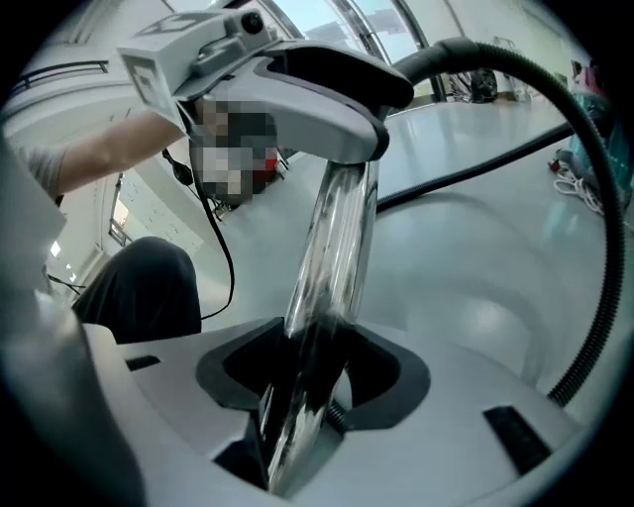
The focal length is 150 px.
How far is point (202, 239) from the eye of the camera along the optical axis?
1.94m

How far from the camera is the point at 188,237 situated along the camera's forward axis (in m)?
1.84

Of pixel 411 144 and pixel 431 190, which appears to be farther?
pixel 411 144

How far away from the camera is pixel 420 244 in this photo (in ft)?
1.07

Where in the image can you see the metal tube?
(333, 248)

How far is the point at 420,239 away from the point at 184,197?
278.1 centimetres

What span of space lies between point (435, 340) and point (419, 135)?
3.933ft

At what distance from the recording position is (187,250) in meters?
1.84

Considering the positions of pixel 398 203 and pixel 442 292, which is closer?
pixel 442 292

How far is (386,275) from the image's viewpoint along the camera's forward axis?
0.33 meters

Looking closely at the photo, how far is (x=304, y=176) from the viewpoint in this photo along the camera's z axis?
3.765 feet

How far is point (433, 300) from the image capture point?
9.38 inches

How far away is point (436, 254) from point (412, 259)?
2.28 inches

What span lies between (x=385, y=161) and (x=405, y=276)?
2.223 ft

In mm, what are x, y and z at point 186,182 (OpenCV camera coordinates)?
(-1640, -847, 1520)

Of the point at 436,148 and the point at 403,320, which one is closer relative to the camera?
the point at 403,320

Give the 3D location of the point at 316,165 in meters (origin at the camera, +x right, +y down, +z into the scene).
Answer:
(0.034, -0.713, 1.210)

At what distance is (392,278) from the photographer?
313 millimetres
